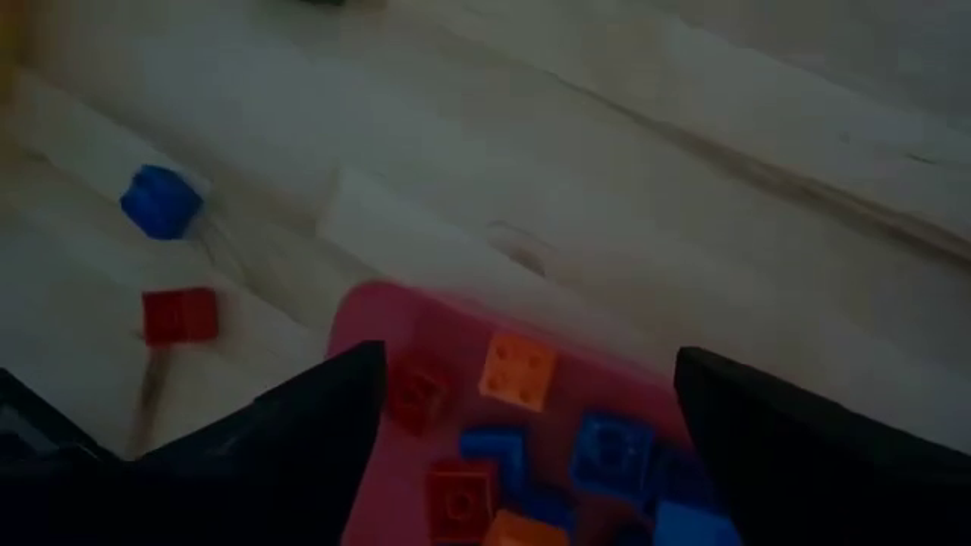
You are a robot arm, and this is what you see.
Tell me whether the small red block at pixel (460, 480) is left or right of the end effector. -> left
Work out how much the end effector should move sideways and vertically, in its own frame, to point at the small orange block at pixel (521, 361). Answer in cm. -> right by 0.4, down by 6.4
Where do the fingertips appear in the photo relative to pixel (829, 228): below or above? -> below
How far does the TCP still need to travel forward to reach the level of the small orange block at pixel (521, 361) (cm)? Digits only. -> 10.8
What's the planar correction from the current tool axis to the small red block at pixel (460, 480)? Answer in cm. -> left by 2.4, down by 11.1
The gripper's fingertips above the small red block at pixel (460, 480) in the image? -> yes
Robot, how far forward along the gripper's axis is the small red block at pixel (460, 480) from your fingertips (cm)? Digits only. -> 8.2
